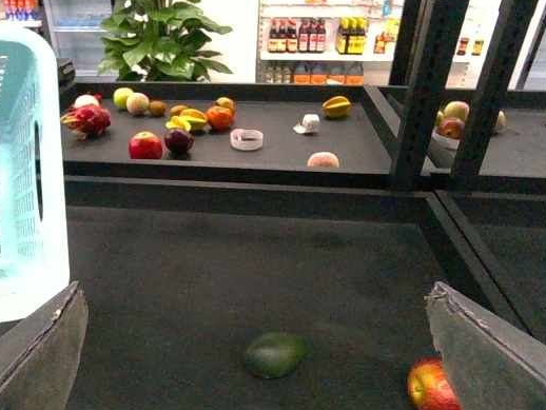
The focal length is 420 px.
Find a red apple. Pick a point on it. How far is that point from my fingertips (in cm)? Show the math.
Where the fingertips would meet: at (245, 292), depth ≈ 10.0 cm
Red apple: at (144, 144), depth ≈ 113.6 cm
Ahead = object depth - fingertip depth = 113.6 - 10.0 = 103.6 cm
Right of the fingertips ≈ -19.0 cm
Down from the fingertips ≈ -16.5 cm
Total distance = √(ahead² + right² + down²) = √(103.6² + (-19.0)² + (-16.5)²) = 106.6 cm
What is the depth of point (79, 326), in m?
0.094
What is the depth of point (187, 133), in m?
1.209
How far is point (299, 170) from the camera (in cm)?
96.7
